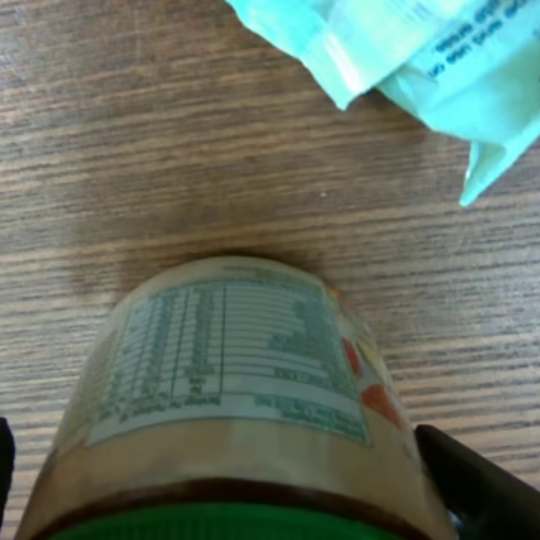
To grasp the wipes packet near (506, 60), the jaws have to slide right.
